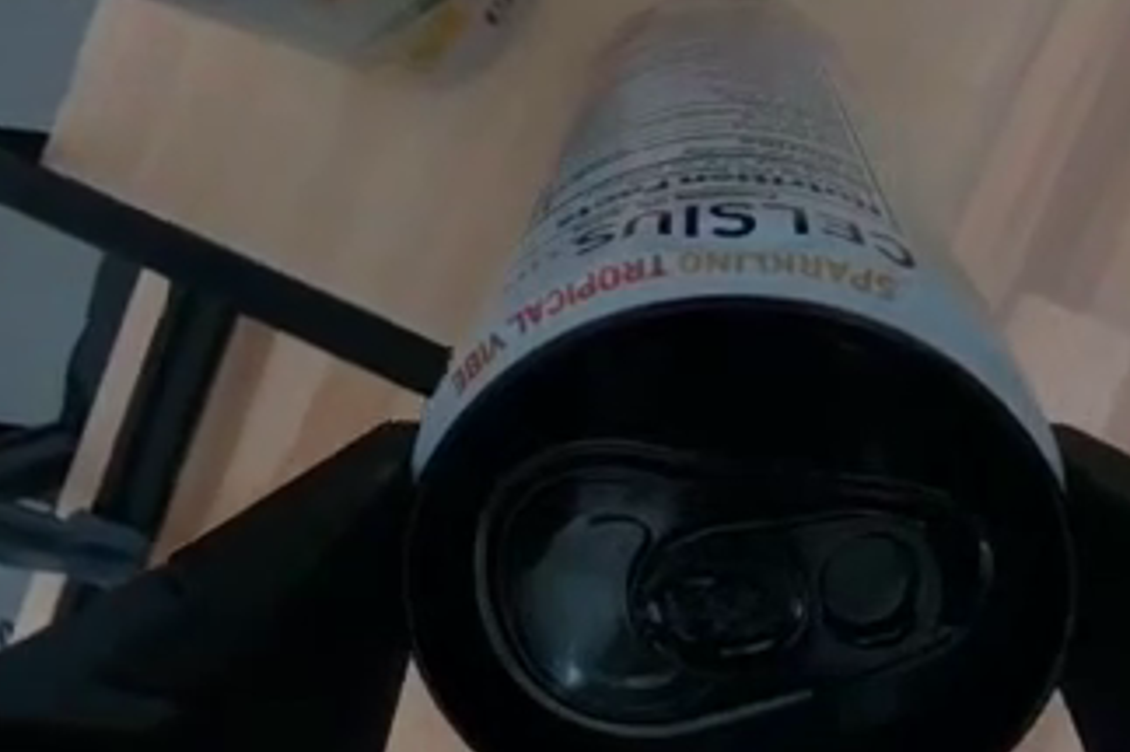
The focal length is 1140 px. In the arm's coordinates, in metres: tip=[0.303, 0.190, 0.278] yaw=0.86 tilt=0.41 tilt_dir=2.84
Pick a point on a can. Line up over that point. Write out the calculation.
Can: at (743, 568)
Going straight down, the gripper lands at: (728, 484)
Offset right in the image ~ 0.003 m
Offset up in the image ~ -0.003 m
Image right, in the arm's axes = (cos(yaw), sin(yaw)) = (cos(0.86), sin(0.86)) = (0.652, 0.758)
Image up, in the arm's axes = (-sin(yaw), cos(yaw)) = (-0.758, 0.652)
Move = offset right * image right + offset up * image up = 0.003 * (0.652, 0.758) + (-0.003) * (-0.758, 0.652) = (0.004, 0.000) m
Target = tip + move = (0.303, 0.190) + (0.004, 0.000) = (0.307, 0.190) m
Length of the move = sqrt(0.004**2 + 0.000**2) = 0.004 m
Lined up before moving (within 0.02 m)? 0.004 < 0.02, so yes
